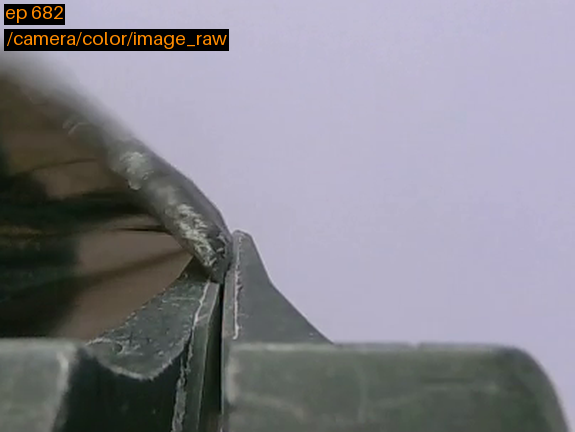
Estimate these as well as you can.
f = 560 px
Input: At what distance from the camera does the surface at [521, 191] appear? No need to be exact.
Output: approx. 0.48m
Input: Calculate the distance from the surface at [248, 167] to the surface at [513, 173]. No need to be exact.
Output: approx. 0.25m
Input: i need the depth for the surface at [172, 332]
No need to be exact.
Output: approx. 0.08m
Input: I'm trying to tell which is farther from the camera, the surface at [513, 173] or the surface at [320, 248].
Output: the surface at [320, 248]
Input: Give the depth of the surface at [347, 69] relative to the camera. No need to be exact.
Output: approx. 0.51m
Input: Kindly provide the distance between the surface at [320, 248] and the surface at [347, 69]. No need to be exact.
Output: approx. 0.17m
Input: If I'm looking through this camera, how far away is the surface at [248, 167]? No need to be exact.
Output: approx. 0.57m
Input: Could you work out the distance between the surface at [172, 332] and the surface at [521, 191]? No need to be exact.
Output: approx. 0.45m
